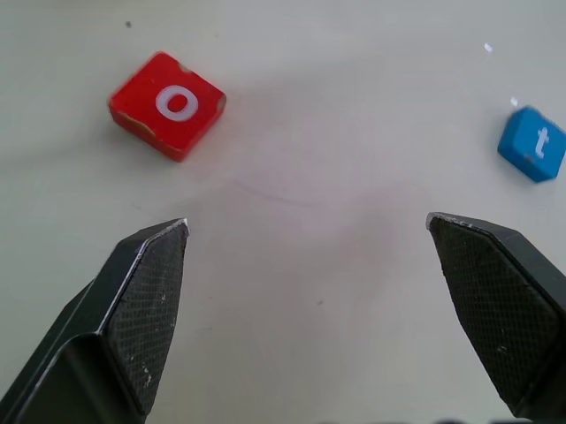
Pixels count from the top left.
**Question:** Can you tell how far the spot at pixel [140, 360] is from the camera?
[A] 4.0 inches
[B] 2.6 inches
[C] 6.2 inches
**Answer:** B

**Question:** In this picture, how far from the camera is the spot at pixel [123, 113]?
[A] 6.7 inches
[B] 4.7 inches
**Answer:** B

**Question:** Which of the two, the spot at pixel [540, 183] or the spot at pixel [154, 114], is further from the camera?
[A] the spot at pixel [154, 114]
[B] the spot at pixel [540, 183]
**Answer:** B

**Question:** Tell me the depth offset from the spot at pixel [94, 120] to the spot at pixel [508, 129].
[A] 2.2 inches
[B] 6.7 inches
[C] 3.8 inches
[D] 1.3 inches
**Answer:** A

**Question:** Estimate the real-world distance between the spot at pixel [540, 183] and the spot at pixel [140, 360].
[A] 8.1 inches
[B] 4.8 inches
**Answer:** A

